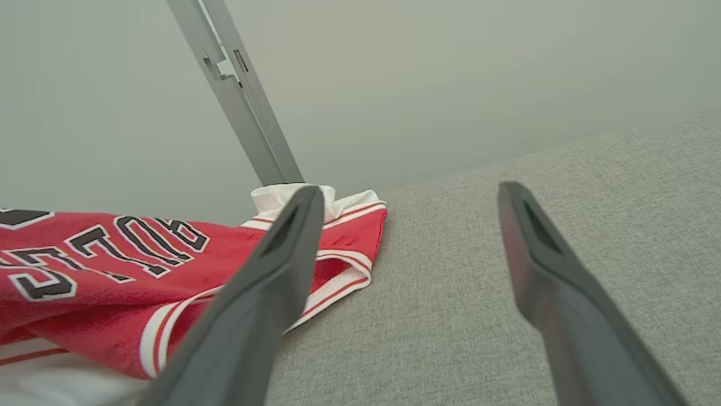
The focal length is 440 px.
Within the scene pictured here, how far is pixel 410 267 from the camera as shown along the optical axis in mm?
317

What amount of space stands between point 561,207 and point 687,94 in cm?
49.8

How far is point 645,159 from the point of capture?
0.339 meters

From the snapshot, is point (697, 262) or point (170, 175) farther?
point (170, 175)

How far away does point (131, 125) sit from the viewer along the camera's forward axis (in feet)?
2.394

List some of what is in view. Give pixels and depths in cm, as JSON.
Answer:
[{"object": "garment", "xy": [6, 279], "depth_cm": 23.8}]

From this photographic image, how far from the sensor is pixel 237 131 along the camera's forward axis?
72.3 centimetres

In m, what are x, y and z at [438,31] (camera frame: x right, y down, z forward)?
(0.113, -0.248, 0.609)

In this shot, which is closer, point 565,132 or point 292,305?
point 292,305

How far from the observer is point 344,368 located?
0.862 ft

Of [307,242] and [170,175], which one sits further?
[170,175]

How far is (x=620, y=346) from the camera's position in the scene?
66 mm

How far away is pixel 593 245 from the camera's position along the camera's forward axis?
10.84 inches

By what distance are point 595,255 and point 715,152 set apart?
0.156m

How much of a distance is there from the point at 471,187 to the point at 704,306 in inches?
8.09

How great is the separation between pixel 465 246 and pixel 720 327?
153 millimetres

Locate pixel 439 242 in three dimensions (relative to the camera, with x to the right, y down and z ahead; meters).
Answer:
(0.060, 0.030, 0.330)

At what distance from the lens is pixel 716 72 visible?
60.1 centimetres
